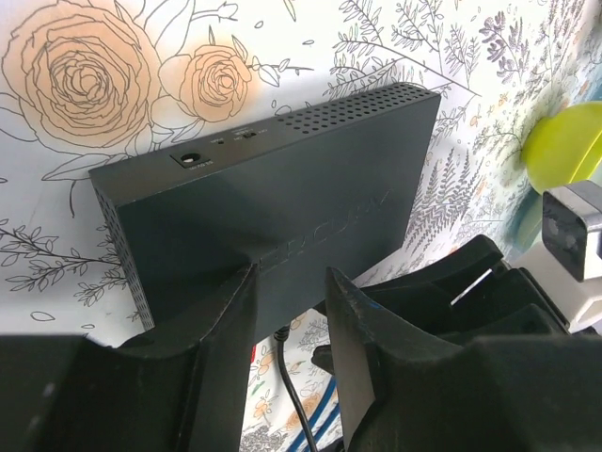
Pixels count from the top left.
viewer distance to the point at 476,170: 0.333 m
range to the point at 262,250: 0.149 m
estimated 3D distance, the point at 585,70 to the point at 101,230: 0.510 m
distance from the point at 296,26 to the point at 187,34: 0.044 m
